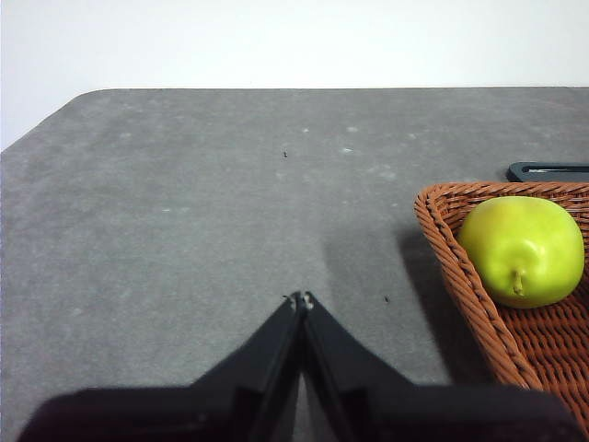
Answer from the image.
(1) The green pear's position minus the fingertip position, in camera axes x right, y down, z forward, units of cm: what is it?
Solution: (12.4, -1.2, 10.1)
